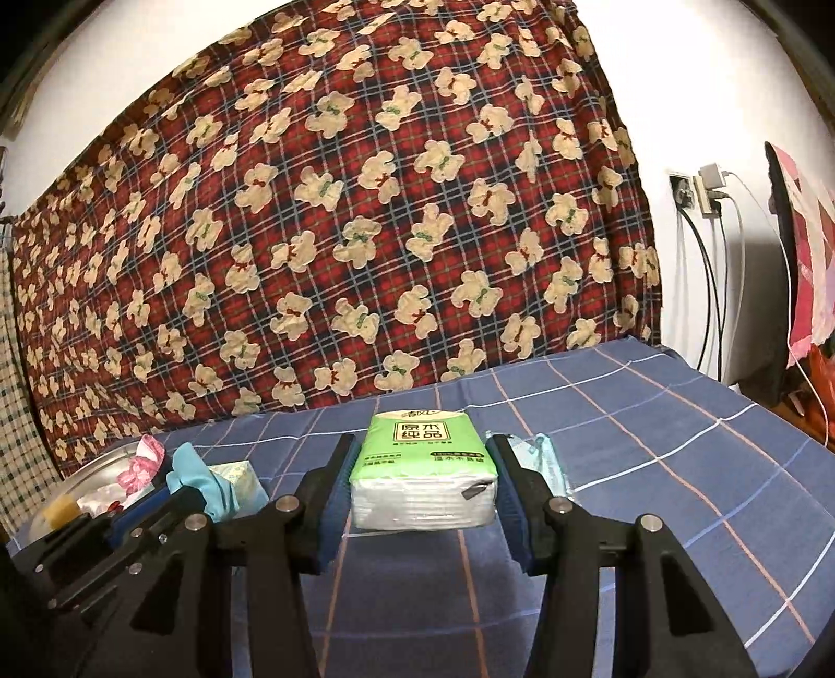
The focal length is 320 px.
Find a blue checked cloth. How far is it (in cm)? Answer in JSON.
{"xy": [645, 434], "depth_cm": 24.3}
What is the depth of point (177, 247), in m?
0.385
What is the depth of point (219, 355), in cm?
45.4
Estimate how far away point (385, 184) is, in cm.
40.2
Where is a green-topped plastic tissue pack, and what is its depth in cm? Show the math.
Position in the image: (424, 472)
Opposite edges: (353, 469), (496, 469)
Apparent size = 496 - 353 = 143 px
Physical size: about 4.6 cm
Distance from the camera = focal length * physical size / apparent size = 320 * 4.6 / 143 = 10.3 cm
